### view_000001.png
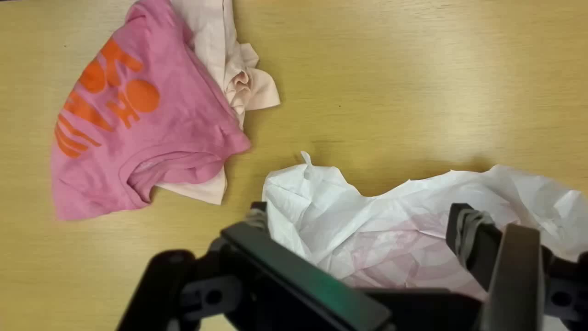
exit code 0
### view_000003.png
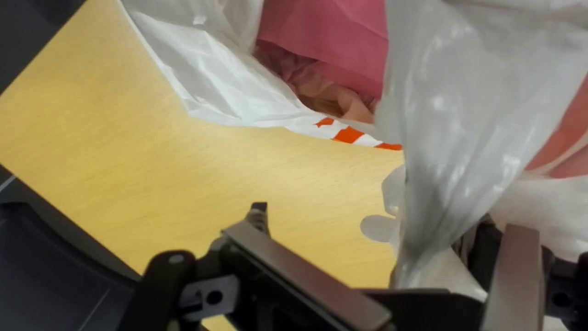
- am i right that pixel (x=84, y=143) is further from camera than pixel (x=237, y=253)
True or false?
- True.
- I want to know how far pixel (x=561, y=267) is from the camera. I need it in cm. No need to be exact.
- 11 cm.
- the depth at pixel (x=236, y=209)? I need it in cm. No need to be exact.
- 61 cm.
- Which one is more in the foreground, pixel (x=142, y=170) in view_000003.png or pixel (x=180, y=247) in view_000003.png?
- Pixel (x=142, y=170) in view_000003.png.
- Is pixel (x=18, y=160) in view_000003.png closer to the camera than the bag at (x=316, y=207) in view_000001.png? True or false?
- False.
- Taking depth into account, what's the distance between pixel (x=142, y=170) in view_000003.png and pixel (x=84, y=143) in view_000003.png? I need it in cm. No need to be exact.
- 11 cm.
